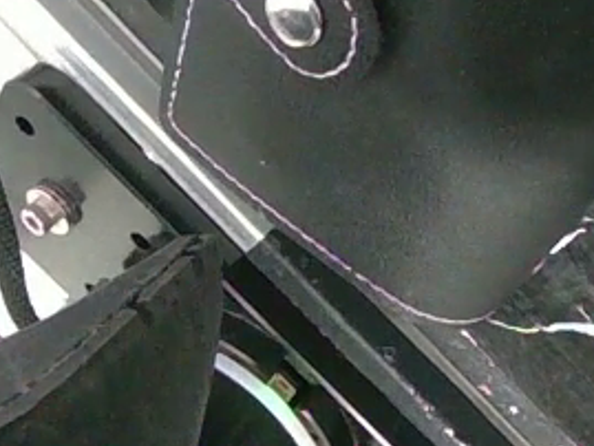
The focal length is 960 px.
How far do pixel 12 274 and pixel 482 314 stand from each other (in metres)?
0.129

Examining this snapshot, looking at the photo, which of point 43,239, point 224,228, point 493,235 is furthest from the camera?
point 43,239

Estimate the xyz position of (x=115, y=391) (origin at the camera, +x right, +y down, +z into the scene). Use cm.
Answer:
(-1.9, 1.8, 10.9)

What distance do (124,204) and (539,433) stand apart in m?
0.120

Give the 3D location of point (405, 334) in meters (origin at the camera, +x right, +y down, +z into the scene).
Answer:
(0.028, 0.028, 0.239)

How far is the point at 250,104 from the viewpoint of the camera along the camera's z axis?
159mm

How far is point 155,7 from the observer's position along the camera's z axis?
198 millimetres

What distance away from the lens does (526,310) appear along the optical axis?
0.188 meters

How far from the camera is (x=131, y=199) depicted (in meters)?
0.253

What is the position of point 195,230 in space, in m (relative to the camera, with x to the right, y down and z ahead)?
(-0.024, 0.002, 0.247)

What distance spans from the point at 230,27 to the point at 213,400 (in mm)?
112

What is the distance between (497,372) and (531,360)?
0.012 meters

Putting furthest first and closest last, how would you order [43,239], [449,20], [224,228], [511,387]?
[43,239] → [224,228] → [511,387] → [449,20]

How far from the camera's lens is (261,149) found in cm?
16.5

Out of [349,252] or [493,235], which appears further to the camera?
[349,252]

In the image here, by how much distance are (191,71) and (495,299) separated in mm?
65

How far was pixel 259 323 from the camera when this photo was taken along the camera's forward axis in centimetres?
24.5

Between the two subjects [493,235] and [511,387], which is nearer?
[493,235]

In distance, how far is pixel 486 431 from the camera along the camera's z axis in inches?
9.53

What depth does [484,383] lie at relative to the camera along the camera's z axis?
0.220 meters

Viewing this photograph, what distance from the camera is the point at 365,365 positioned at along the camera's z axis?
0.247m

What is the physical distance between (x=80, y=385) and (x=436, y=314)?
0.082 metres

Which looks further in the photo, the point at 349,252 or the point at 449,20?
the point at 349,252
